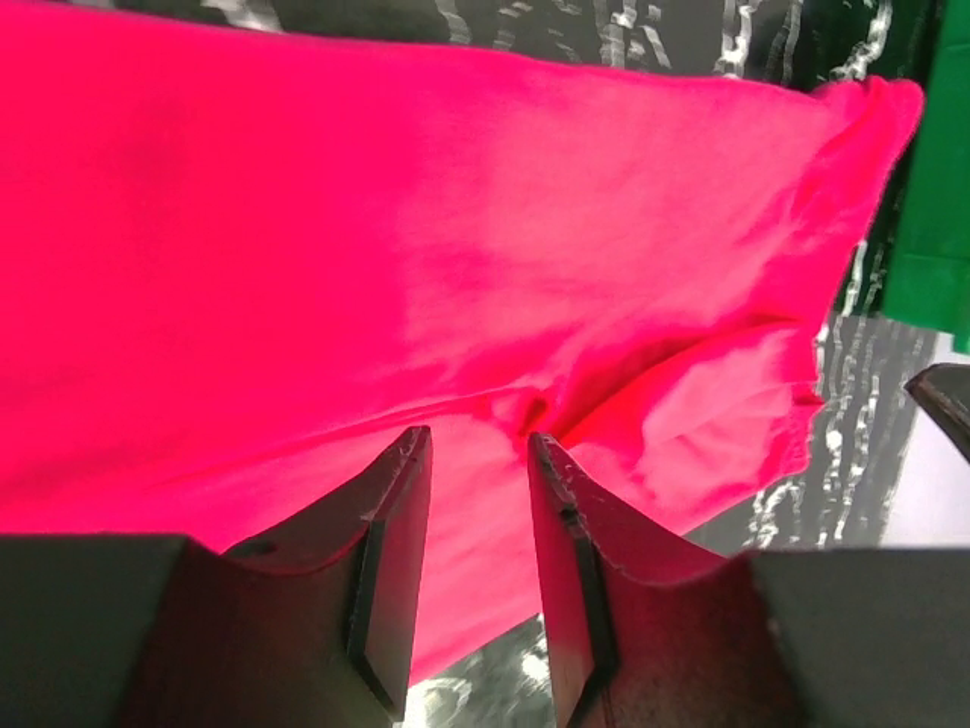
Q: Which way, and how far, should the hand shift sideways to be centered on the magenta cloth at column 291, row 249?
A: Left 5.0 cm.
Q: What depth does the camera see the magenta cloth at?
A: 15.5 cm.
